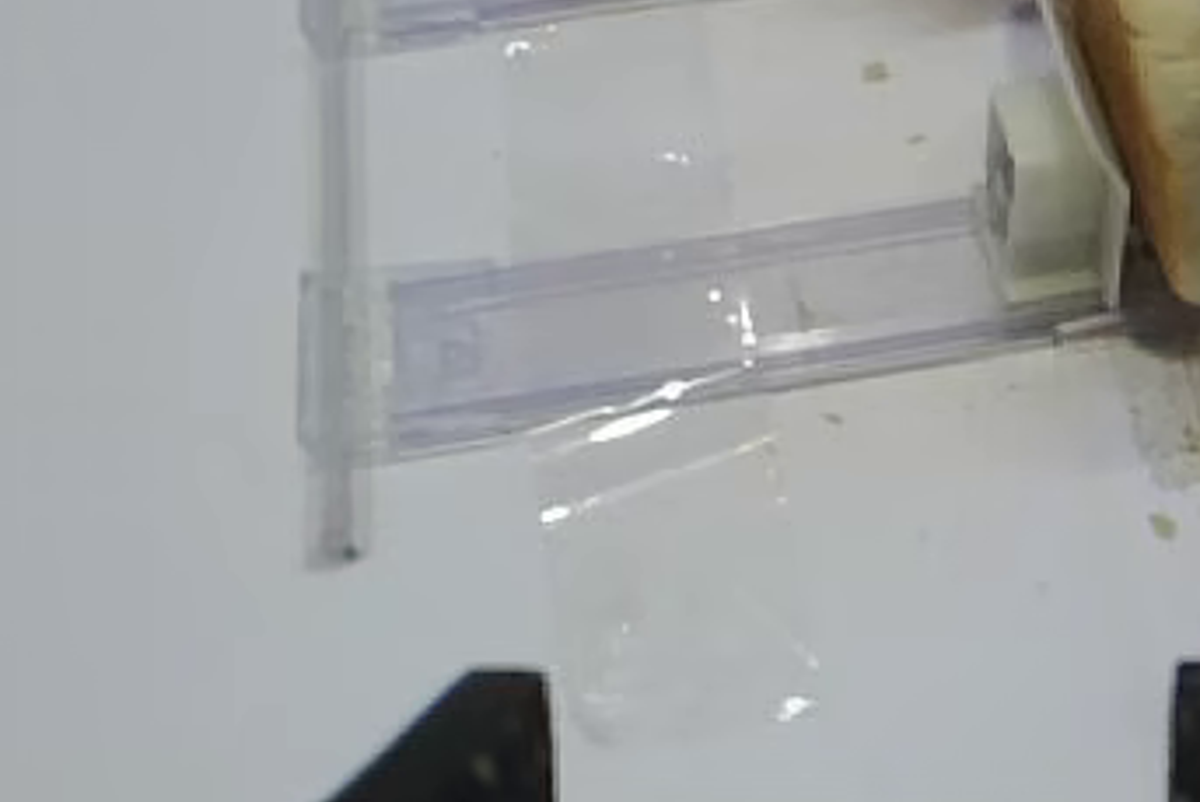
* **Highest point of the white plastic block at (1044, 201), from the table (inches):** 2
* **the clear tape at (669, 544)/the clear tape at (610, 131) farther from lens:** clear tape at (610, 131)
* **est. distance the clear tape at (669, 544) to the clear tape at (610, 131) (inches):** 4
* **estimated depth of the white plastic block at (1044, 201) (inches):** 12
